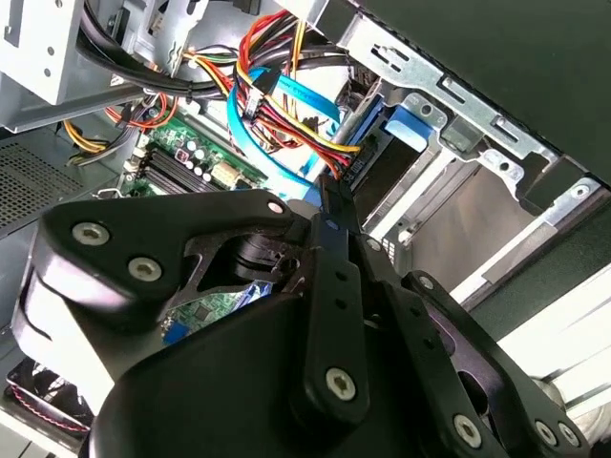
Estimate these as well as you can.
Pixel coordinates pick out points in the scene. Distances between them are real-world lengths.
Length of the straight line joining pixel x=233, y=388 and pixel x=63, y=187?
roughly 33.0 centimeters
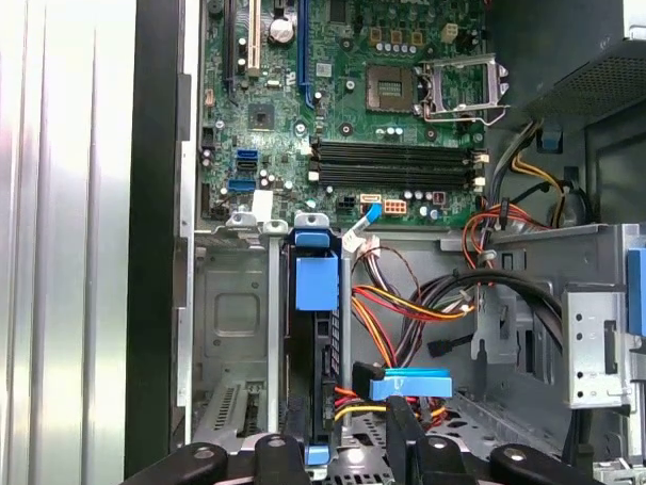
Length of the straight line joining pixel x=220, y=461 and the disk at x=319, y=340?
roughly 11.4 centimeters
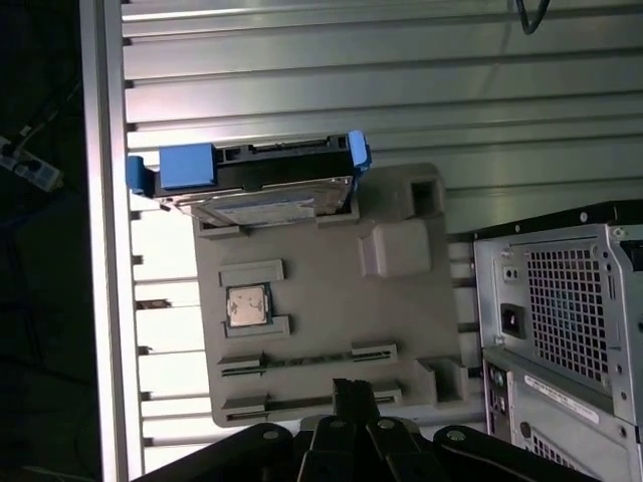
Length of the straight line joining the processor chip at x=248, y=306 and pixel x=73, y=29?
roughly 127.0 centimeters
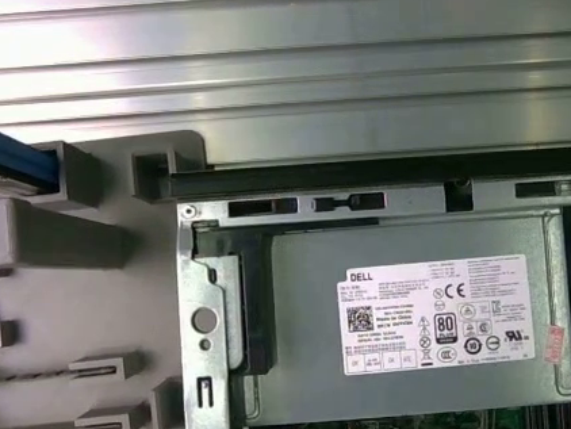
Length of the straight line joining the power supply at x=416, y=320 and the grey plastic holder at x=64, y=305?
roughly 26.5 centimeters
